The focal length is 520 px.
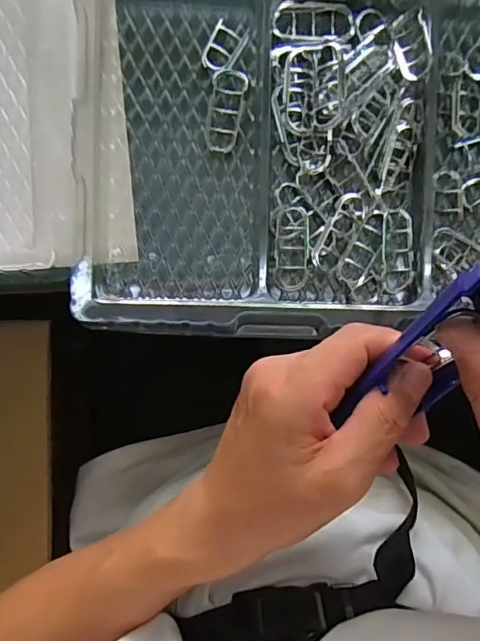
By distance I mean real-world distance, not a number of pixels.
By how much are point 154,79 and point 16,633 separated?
0.355m

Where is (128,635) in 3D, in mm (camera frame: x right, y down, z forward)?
(-64, 181, 288)

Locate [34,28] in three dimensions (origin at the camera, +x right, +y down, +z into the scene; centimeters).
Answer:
(-12.8, -18.1, 34.8)

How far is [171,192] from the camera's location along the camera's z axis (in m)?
0.358

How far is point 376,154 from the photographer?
1.139 feet

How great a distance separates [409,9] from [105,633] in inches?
16.60

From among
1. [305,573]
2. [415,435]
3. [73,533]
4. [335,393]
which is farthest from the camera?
[73,533]

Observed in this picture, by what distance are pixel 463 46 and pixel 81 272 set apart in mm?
290

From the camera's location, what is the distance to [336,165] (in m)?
0.359

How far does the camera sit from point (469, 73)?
0.359 metres

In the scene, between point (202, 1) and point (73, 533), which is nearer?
point (202, 1)

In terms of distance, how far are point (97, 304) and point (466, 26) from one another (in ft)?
1.000

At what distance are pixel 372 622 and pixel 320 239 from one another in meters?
0.228

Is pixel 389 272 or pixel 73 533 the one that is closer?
pixel 389 272

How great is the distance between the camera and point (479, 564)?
35.6 cm

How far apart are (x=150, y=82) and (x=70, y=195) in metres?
0.090

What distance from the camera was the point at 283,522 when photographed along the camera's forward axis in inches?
9.15

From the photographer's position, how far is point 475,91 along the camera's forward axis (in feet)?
1.182

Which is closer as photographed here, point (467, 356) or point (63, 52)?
point (467, 356)

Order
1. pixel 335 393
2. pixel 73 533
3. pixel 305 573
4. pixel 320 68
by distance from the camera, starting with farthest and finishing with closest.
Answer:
pixel 73 533 > pixel 320 68 > pixel 305 573 > pixel 335 393

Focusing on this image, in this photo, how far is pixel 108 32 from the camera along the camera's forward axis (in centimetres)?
35.9

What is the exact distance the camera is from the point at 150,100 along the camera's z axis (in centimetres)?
35.9

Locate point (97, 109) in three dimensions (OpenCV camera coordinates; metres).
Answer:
(-0.091, -0.134, 0.351)
